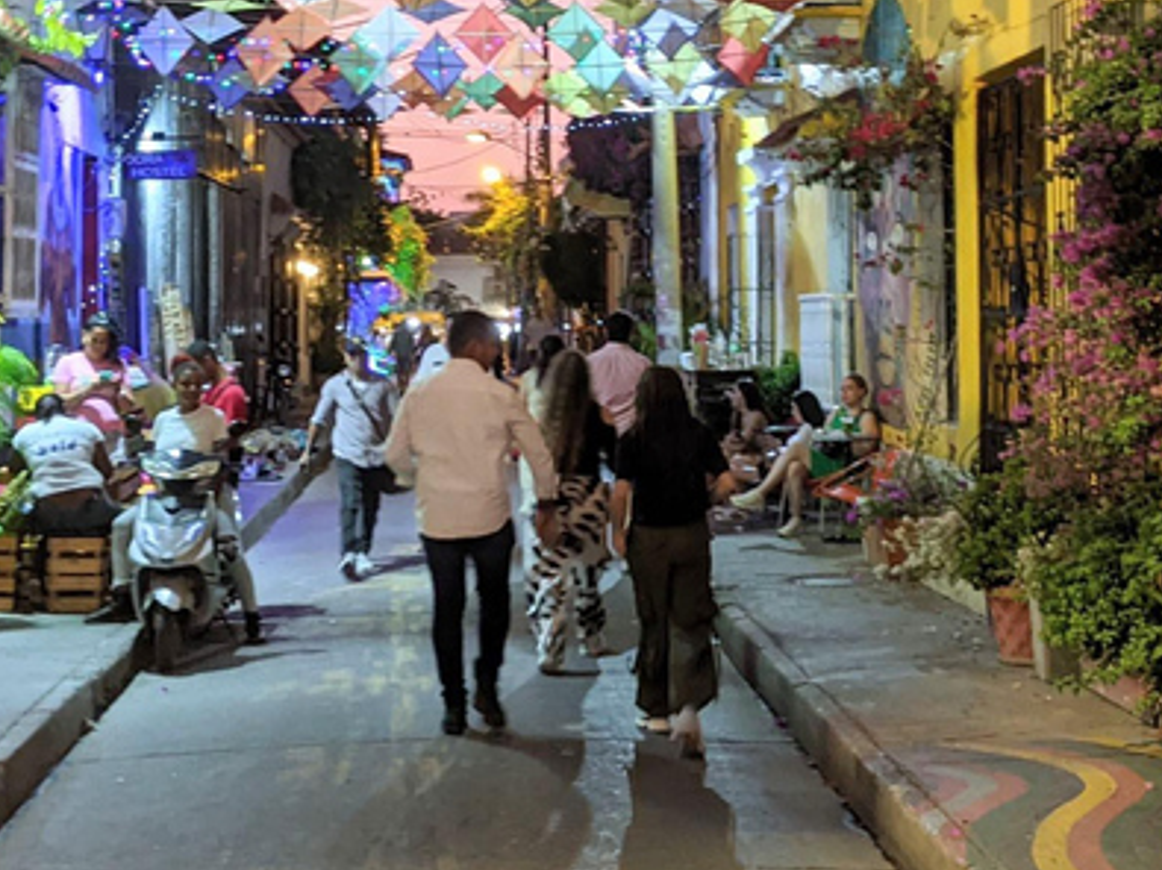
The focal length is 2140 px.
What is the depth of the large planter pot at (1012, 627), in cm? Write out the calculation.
Opposite edges: (1006, 587), (1015, 666)
Actual size ~ 41.4 cm
Apparent size = sqrt((1015 - 1006)**2 + (666 - 587)**2) = 80 px
Distance from the camera = focal length * actual size / apparent size = 2140 * 41.4 / 80 = 1107.5 cm
